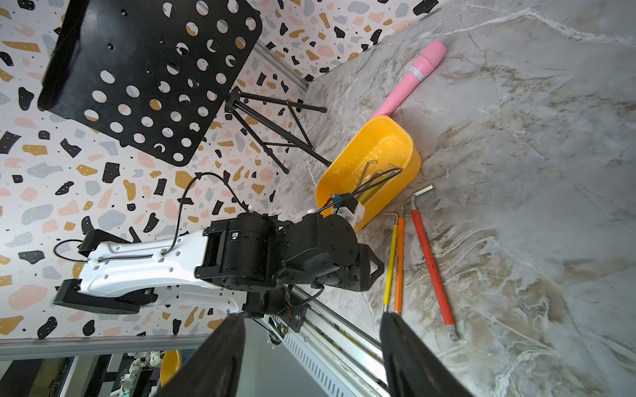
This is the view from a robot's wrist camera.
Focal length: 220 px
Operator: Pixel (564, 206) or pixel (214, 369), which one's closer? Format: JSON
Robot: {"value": "pixel (214, 369)"}
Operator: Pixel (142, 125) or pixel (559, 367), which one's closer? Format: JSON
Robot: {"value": "pixel (559, 367)"}
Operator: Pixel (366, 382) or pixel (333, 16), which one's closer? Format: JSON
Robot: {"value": "pixel (366, 382)"}
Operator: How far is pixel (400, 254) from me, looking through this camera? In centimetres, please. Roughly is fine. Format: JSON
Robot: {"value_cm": 41}
